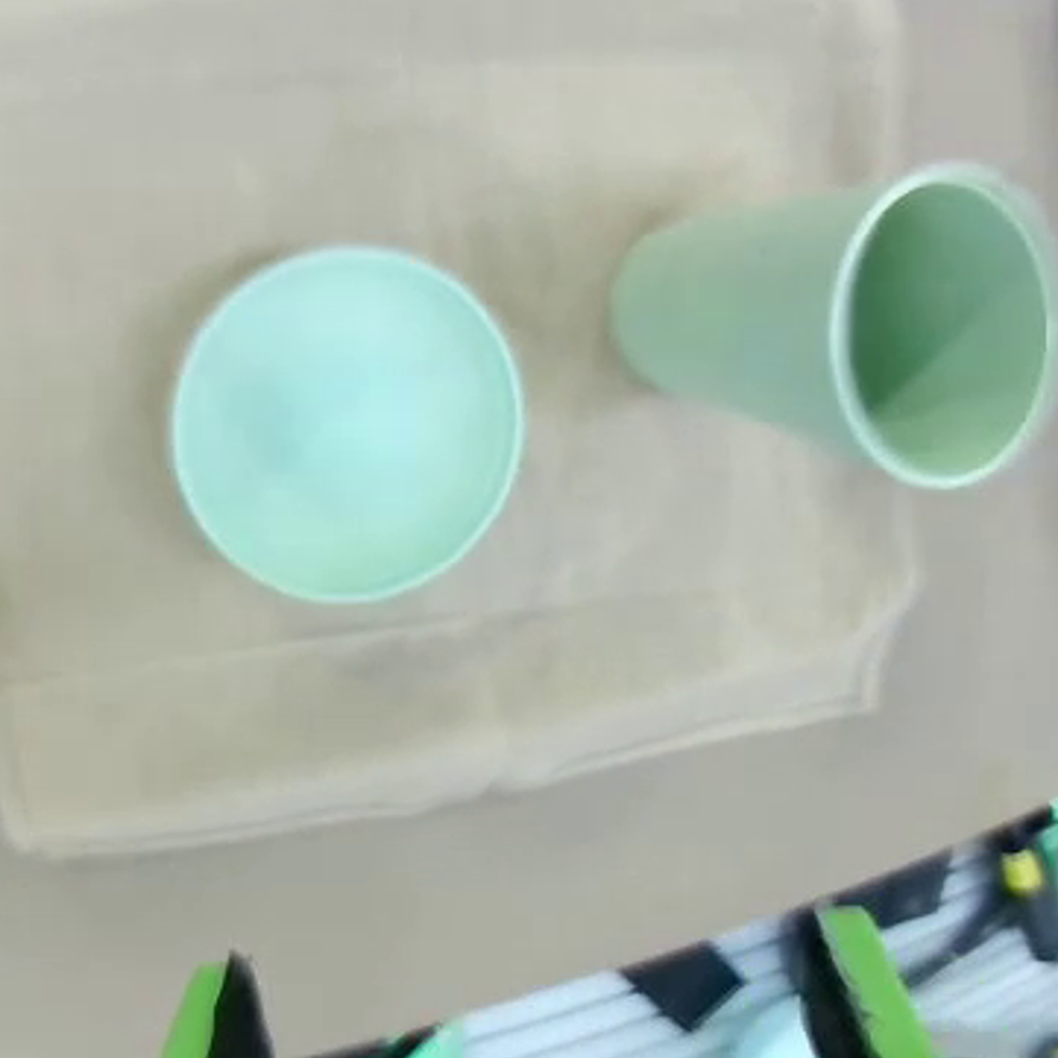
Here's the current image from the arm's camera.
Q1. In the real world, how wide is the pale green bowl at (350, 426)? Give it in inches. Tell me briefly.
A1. About 4.9in, judging by the image.

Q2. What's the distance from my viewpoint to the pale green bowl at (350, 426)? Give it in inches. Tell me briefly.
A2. Maybe 14.6in.

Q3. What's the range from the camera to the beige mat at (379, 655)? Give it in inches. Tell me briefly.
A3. 16.8in or so.

